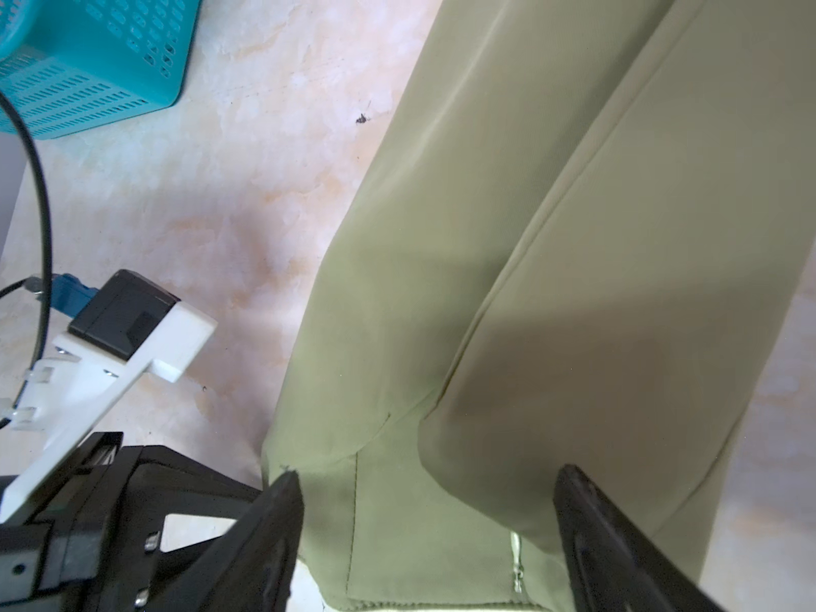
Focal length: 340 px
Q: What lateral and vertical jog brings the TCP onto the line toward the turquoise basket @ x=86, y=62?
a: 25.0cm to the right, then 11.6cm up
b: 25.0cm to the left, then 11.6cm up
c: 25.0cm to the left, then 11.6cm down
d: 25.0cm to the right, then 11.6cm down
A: b
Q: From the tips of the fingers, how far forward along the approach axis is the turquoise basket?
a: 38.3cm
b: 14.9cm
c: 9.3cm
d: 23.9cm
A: d
